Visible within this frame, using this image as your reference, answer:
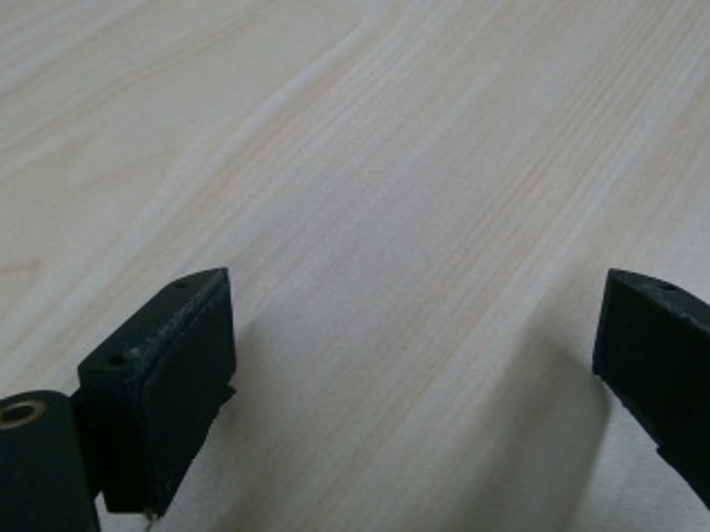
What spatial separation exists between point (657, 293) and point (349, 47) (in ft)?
0.366

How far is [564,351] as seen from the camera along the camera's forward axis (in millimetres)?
105

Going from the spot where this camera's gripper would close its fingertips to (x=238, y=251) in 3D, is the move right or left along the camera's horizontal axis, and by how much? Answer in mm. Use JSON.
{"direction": "left", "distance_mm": 42}

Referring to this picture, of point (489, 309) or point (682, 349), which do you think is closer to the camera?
point (682, 349)

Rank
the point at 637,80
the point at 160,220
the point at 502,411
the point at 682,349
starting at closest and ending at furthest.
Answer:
the point at 682,349, the point at 502,411, the point at 160,220, the point at 637,80

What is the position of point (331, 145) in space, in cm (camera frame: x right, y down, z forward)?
(-0.6, -3.3, 12.9)

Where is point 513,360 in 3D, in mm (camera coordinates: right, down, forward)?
(35, 21, 104)

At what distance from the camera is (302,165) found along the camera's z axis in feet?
0.415

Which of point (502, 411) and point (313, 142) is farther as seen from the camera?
point (313, 142)

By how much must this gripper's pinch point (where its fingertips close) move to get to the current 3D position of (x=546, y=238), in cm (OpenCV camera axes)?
(3.3, -1.3, 0.5)

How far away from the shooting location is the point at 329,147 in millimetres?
129

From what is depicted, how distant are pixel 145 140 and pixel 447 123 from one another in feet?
0.269

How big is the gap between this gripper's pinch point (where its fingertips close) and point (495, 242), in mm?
24

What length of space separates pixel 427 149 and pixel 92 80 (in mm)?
98

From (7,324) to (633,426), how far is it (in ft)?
0.449

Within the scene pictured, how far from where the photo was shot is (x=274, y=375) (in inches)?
4.06

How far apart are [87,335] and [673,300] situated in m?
0.114

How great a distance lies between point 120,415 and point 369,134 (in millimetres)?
95

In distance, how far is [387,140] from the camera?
0.130 m

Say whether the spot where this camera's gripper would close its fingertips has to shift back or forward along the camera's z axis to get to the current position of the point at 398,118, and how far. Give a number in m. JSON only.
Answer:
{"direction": "forward", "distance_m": 0.021}

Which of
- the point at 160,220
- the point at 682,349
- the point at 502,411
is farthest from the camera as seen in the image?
the point at 160,220

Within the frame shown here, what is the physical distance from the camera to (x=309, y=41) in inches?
5.77

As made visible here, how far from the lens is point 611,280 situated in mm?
83

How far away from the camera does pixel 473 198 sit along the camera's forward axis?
12.2 cm

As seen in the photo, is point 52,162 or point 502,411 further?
point 52,162

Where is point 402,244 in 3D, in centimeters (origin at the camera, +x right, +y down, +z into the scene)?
(1.2, -0.5, 11.6)

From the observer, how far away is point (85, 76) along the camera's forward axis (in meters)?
0.141
